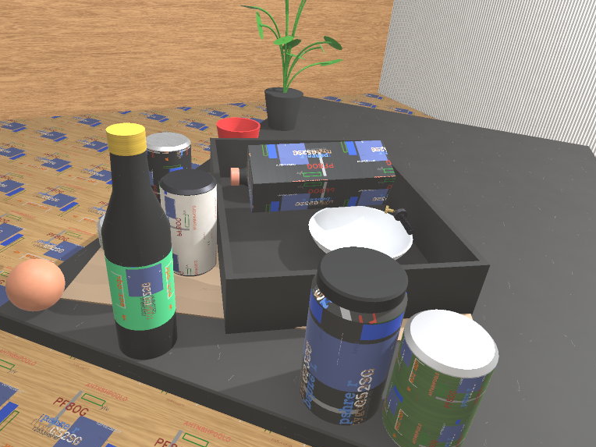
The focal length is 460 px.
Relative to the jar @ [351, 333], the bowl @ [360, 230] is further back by 34.1 cm.
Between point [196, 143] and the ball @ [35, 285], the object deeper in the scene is point [196, 143].
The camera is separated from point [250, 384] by 44.8 cm.
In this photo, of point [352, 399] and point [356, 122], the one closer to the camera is point [352, 399].
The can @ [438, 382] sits 34.9 cm from the camera.
